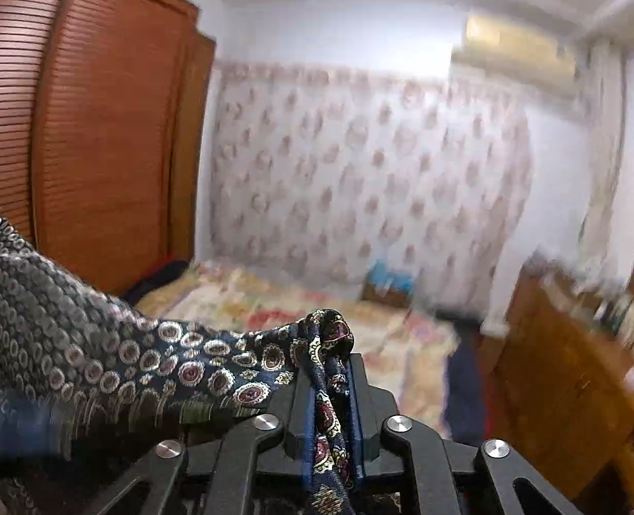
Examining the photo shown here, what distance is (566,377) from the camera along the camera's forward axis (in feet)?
3.340

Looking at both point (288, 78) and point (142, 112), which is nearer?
point (142, 112)

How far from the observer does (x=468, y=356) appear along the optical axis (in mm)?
1224

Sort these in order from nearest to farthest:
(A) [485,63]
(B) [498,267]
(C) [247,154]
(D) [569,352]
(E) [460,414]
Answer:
1. (E) [460,414]
2. (D) [569,352]
3. (A) [485,63]
4. (B) [498,267]
5. (C) [247,154]

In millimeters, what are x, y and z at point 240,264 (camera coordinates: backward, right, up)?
(-2487, -614, -51)

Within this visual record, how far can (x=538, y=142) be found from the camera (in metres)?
1.648

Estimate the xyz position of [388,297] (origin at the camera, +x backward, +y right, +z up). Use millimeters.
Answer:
(-1950, 450, -252)

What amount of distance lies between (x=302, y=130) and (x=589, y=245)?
203.8 centimetres

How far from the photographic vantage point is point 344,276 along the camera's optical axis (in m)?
2.276

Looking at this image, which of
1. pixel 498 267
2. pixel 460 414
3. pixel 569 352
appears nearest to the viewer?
pixel 460 414

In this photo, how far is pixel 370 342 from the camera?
4.183ft

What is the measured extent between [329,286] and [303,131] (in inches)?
44.83

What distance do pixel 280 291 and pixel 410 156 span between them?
3.987 ft

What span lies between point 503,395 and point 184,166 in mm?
2700

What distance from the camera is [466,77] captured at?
168.1cm

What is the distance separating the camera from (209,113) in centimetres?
222.3

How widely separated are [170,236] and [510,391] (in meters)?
2.162

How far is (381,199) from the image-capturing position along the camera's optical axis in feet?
6.847

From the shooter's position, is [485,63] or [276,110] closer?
[485,63]

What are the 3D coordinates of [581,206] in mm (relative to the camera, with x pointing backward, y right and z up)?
(-1642, 1855, 401)

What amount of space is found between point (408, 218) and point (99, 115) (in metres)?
1.867

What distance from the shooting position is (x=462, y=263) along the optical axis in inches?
78.61

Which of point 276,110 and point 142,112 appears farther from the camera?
point 276,110
